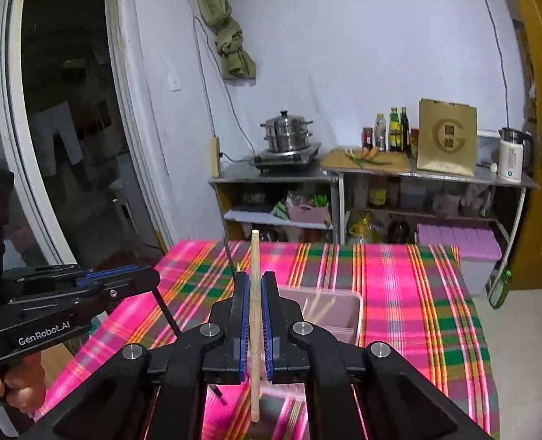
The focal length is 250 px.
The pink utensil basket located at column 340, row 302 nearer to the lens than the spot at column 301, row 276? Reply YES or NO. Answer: YES
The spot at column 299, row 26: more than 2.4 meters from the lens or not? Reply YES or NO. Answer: NO
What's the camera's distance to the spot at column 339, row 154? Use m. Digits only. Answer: 1.277
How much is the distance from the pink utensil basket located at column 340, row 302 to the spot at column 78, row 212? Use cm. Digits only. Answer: 305.3
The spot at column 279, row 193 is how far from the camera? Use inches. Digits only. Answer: 59.1
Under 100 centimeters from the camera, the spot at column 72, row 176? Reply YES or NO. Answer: NO
